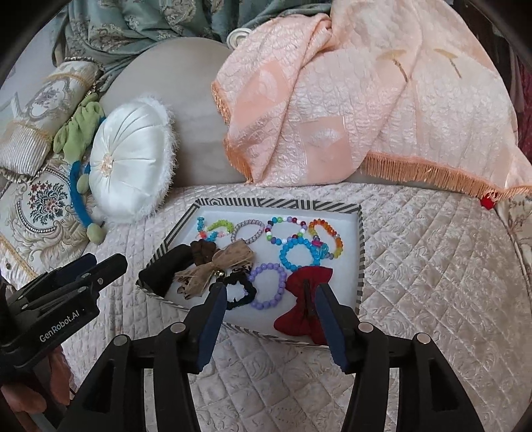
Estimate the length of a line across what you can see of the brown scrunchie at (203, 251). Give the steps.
Real size: about 4.3 cm
Edges: (192, 254), (217, 247)
Apparent size = sqrt((217 - 192)^2 + (254 - 247)^2) = 26 px
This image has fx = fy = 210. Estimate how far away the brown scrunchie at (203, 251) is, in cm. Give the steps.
Depth = focal length * real size / apparent size = 210 * 4.3 / 26 = 34.7 cm
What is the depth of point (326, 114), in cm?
33.8
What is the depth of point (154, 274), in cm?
29.1
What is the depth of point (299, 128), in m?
0.384
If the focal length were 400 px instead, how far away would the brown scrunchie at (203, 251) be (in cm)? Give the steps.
Depth = focal length * real size / apparent size = 400 * 4.3 / 26 = 66.2 cm
